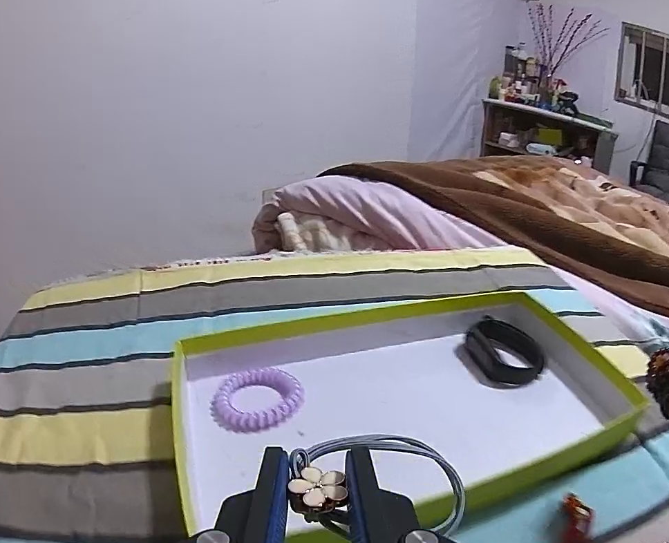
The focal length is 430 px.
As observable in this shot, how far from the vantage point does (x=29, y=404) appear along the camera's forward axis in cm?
23.2

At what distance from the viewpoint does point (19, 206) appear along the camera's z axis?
36.13 inches

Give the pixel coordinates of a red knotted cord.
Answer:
(573,523)

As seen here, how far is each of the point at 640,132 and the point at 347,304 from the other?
2.595 metres

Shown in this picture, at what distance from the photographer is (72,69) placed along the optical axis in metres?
0.894

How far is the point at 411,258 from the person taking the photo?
457 mm

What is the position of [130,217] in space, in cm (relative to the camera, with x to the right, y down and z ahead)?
(-60.8, -18.3, 117.3)

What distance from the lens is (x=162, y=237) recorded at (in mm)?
1270

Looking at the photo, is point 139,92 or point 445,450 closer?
point 445,450

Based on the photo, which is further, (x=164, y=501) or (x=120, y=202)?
(x=120, y=202)

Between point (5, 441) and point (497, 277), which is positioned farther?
point (497, 277)

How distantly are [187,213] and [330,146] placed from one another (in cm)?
62.5

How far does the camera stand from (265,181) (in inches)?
57.81

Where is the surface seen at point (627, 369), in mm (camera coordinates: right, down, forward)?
(247, 69, 288)

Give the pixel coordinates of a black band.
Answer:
(506,351)

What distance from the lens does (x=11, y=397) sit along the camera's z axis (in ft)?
0.773

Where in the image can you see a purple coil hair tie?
(259,400)

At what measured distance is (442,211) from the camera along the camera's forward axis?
0.693 meters

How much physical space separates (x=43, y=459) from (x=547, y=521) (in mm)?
293

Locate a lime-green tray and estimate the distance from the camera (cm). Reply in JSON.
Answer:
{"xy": [611, 376], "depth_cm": 24.7}

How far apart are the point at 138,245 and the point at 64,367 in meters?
1.040

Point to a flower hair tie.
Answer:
(318, 490)
